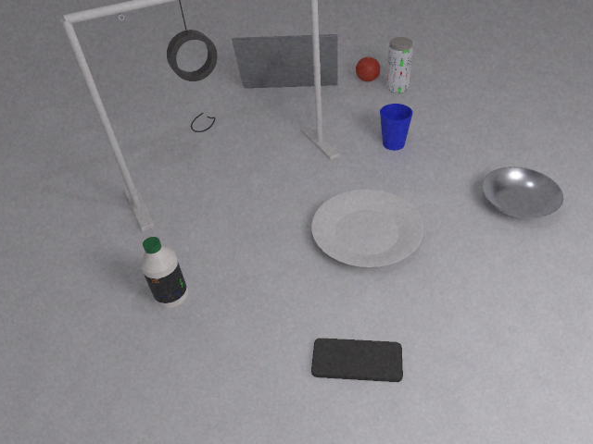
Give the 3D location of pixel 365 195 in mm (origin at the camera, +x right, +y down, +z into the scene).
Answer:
(162, -62, 1138)

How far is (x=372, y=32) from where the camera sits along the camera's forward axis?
1.839 metres

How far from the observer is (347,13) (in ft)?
6.525

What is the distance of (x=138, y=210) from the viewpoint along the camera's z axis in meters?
1.163

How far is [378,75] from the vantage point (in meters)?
1.543

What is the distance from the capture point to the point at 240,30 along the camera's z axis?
192.5 centimetres

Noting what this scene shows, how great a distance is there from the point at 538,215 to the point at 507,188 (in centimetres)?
11.0

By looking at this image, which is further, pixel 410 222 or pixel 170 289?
pixel 410 222

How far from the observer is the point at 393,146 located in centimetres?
127.8

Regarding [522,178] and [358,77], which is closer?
[522,178]

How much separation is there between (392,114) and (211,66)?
1.622 ft

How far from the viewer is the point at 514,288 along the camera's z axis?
0.936m

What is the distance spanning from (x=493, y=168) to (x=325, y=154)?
427mm

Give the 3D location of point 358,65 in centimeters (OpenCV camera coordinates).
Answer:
(19.4, -49.4, 153.2)

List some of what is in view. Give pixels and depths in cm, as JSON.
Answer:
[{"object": "cup", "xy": [395, 128], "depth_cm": 123.0}, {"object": "phone", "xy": [358, 360], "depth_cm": 84.1}, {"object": "bottle", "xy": [163, 274], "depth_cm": 90.1}, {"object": "jar", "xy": [398, 65], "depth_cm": 143.0}]

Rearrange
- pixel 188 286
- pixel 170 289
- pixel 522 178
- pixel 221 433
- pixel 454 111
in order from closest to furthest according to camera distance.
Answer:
pixel 221 433 < pixel 170 289 < pixel 188 286 < pixel 522 178 < pixel 454 111

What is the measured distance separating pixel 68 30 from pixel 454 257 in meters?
0.844

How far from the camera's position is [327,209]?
1112 mm
